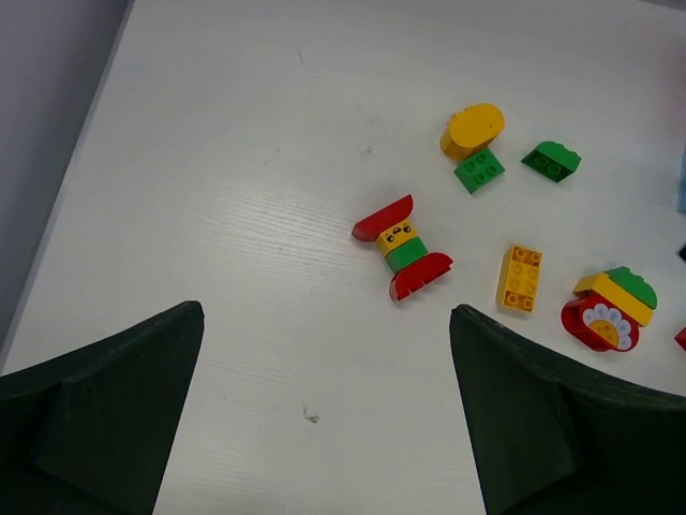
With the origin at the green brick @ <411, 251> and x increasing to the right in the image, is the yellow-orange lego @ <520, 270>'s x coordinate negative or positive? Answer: positive
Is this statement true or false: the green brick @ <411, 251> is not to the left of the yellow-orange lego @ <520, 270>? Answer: false
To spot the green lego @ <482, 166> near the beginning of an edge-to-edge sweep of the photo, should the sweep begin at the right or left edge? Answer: right
